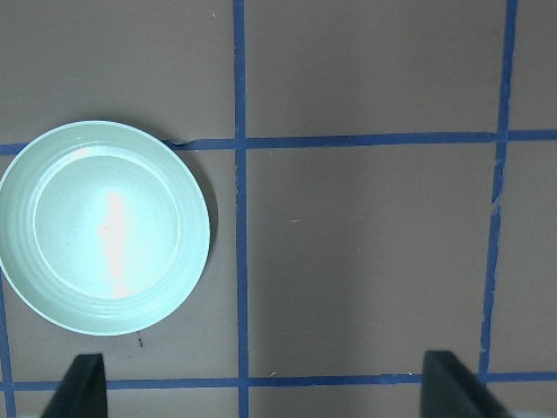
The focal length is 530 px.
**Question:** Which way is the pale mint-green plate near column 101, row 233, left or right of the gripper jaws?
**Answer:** left

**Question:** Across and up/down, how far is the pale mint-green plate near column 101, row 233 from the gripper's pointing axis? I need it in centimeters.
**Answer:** left 13.5 cm, down 3.0 cm

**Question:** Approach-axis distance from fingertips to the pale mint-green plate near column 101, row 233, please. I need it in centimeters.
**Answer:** approximately 33.5 cm

